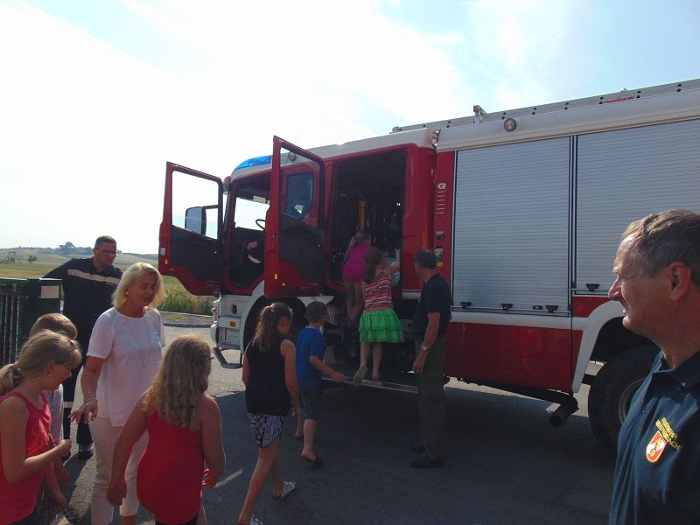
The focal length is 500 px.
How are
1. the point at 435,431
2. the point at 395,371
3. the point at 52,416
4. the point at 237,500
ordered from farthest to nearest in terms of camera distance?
the point at 395,371
the point at 435,431
the point at 237,500
the point at 52,416

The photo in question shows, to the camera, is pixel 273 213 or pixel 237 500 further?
pixel 273 213

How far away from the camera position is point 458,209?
5.11 meters

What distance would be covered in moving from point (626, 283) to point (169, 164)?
6319 mm

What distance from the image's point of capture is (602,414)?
432cm

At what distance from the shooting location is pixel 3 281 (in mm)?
4562

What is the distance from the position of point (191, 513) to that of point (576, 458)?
3.78m

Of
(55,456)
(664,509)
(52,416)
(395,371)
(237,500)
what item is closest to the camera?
(664,509)

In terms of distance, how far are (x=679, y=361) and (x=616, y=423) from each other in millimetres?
3409

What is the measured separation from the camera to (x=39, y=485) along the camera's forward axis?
2.43 meters

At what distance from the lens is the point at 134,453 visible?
305 cm

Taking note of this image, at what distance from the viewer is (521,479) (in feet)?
13.9

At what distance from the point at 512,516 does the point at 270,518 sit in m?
1.71

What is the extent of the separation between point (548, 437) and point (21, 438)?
4.88 m

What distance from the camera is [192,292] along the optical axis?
23.0ft

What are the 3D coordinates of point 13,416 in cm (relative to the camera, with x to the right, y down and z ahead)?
(-150, 69, 225)

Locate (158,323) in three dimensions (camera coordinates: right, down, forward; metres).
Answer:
(-1.31, 0.42, 3.46)

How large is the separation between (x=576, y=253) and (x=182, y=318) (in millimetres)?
14779

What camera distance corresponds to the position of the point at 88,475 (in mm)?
4281

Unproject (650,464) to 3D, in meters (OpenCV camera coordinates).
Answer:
(0.73, 0.49, 1.22)

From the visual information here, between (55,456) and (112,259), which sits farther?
(112,259)

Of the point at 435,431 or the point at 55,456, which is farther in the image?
the point at 435,431

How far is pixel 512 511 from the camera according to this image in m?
3.66
